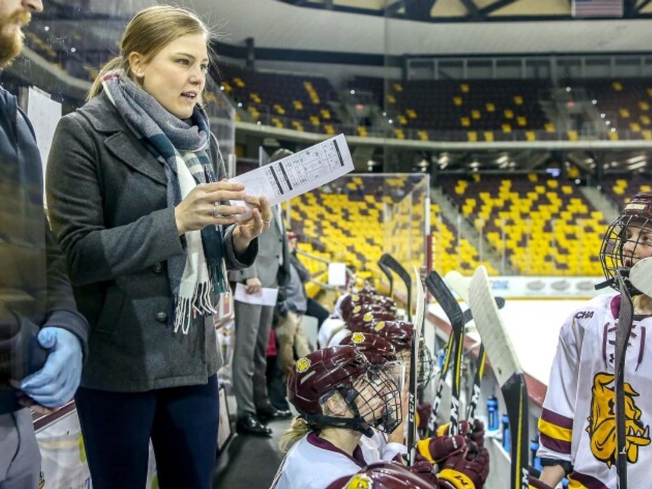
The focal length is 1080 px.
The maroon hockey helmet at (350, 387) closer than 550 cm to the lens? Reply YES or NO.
YES
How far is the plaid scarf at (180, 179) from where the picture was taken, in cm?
229.3 cm
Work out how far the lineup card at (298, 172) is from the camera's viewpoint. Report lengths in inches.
90.0 in
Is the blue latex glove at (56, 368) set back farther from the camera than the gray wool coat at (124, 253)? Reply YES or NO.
NO
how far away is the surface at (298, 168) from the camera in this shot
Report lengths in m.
2.286 m
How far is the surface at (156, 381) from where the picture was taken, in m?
2.251 m
